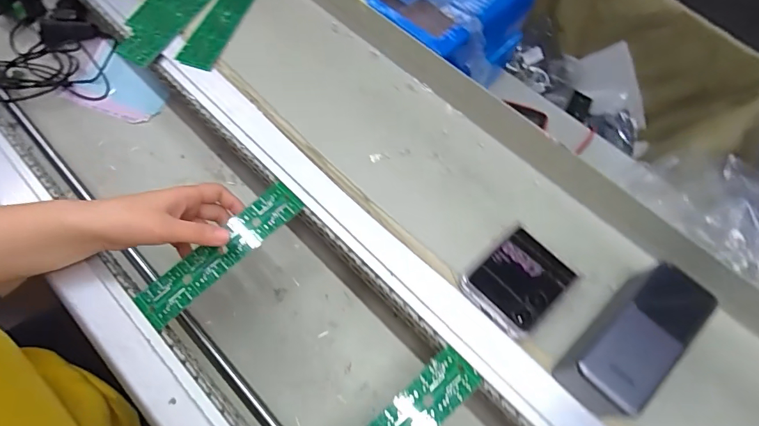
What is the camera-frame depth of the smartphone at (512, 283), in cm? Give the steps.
Opposite edges: (545, 247), (487, 315)
Actual size across the view ≈ 8.2 cm
Size in pixels = √((545 − 487)² + (315 − 247)²) = 89 px
Focal length ≈ 430 px
Depth = focal length × actual size / size in pixels = 430 × 8.2 / 89 = 39.6 cm
